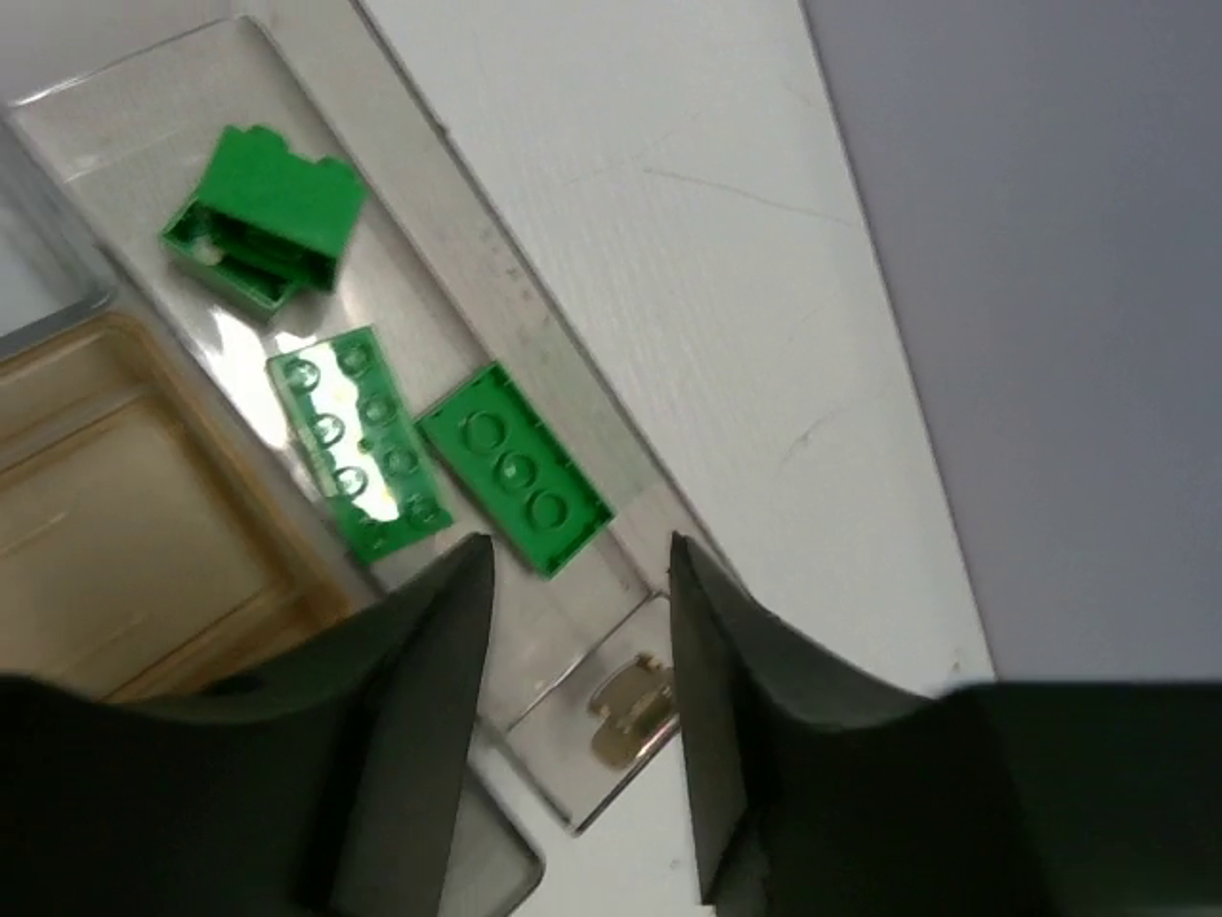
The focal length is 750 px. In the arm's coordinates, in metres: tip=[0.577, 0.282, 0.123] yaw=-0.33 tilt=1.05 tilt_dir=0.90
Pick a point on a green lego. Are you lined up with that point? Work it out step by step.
Green lego: pixel (485, 428)
Spot straight below the gripper: (435, 541)
Offset right in the picture ≈ 0.011 m
Offset up in the picture ≈ 0.035 m
Picture right, in the arm's axes = (cos(yaw), sin(yaw)) = (cos(-0.33), sin(-0.33)) = (0.946, -0.324)
Picture up, in the arm's axes = (-sin(yaw), cos(yaw)) = (0.324, 0.946)
Move = offset right × picture right + offset up × picture up = 0.011 × (0.946, -0.324) + 0.035 × (0.324, 0.946) = (0.022, 0.030) m
Target = tip + move = (0.577, 0.282) + (0.022, 0.030) = (0.599, 0.312) m
Distance to move = √(0.022² + 0.030²) = 0.037 m
Lined up (within 0.02 m)? 0.037 ≥ 0.02, so no
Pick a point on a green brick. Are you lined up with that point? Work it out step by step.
Green brick: pixel (281, 211)
Spot straight below the gripper: (435, 541)
Offset right in the picture ≈ -0.054 m
Offset up in the picture ≈ 0.074 m
Picture right, in the arm's axes = (cos(yaw), sin(yaw)) = (cos(-0.33), sin(-0.33)) = (0.946, -0.324)
Picture up, in the arm's axes = (-sin(yaw), cos(yaw)) = (0.324, 0.946)
Move = offset right × picture right + offset up × picture up = -0.054 × (0.946, -0.324) + 0.074 × (0.324, 0.946) = (-0.027, 0.087) m
Target = tip + move = (0.577, 0.282) + (-0.027, 0.087) = (0.550, 0.369) m
Distance to move = √((-0.027)² + 0.087²) = 0.091 m
Lined up (within 0.02 m)? 0.091 ≥ 0.02, so no
